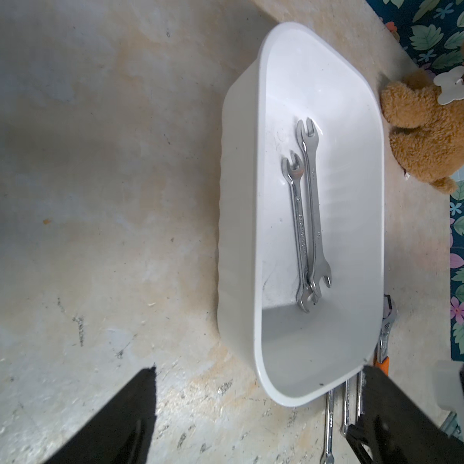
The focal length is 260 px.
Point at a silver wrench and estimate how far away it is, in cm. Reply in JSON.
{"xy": [319, 269], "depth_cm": 26.8}
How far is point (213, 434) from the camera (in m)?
0.202
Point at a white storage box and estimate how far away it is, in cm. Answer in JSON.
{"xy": [304, 352], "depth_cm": 22.8}
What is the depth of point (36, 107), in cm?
13.7
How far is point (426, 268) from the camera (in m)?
0.528
